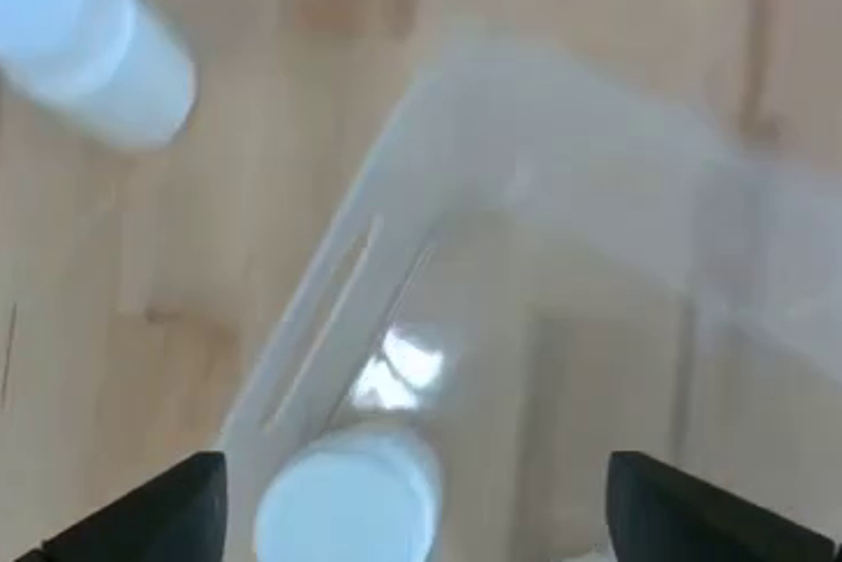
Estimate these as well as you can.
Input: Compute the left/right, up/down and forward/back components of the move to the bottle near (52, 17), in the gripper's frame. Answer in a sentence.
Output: It's 85mm to the left, 70mm up and 100mm forward in the gripper's frame.
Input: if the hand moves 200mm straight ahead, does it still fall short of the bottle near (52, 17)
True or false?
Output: False
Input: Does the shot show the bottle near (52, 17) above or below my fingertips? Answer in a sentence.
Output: In the shot, the bottle near (52, 17) is above the fingertips.
